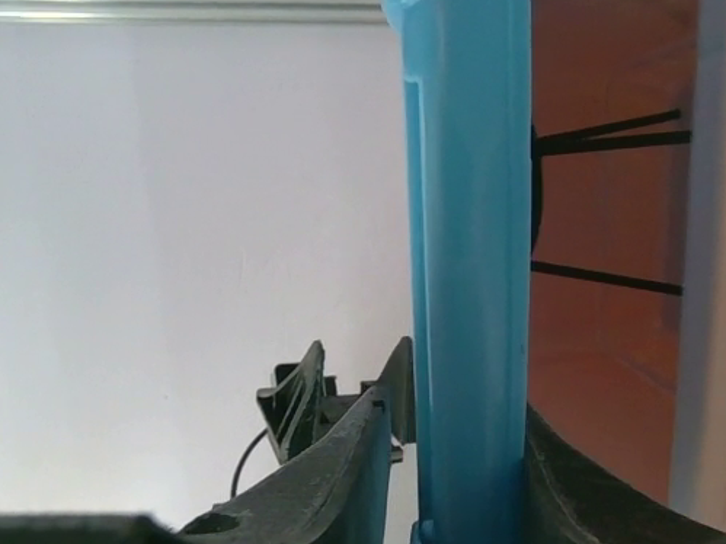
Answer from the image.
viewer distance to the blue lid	91 mm.
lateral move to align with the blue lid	3 mm right.
